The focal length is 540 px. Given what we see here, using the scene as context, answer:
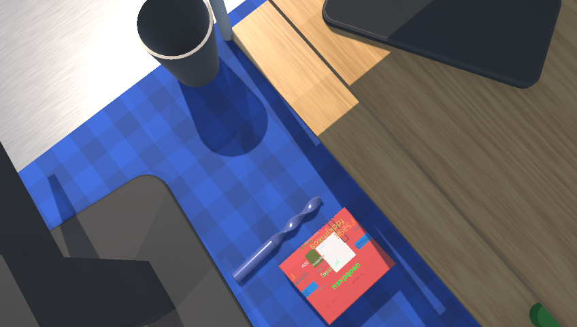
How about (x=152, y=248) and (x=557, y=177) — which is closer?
(x=557, y=177)

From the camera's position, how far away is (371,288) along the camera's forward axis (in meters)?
0.54

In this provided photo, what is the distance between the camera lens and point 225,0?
1.40m

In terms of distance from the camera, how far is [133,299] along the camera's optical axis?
0.43m

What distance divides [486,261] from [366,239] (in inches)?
4.90

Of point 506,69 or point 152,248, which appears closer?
point 506,69

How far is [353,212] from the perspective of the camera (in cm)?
55.9

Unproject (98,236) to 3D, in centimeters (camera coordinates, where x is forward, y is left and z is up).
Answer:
(55.2, 19.4, -7.4)

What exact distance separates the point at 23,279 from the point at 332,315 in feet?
0.99

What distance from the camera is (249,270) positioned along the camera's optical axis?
0.54 m

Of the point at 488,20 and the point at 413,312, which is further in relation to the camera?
the point at 413,312

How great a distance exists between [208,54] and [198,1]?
0.05 meters

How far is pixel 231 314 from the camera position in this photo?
53.3 cm

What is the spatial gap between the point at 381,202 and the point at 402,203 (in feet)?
0.07

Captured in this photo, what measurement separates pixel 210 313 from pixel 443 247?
9.49 inches

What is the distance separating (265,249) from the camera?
543 millimetres

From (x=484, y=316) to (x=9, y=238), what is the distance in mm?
425

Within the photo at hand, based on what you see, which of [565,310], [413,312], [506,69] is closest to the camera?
[565,310]

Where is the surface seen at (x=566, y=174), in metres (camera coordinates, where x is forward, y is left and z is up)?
(0.338, -0.174, -0.007)

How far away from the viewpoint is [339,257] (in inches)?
20.50

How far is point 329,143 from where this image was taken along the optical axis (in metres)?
0.56

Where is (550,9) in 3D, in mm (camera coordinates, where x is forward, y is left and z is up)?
(350, -170, 100)

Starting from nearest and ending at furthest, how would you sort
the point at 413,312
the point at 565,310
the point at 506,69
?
the point at 565,310
the point at 506,69
the point at 413,312
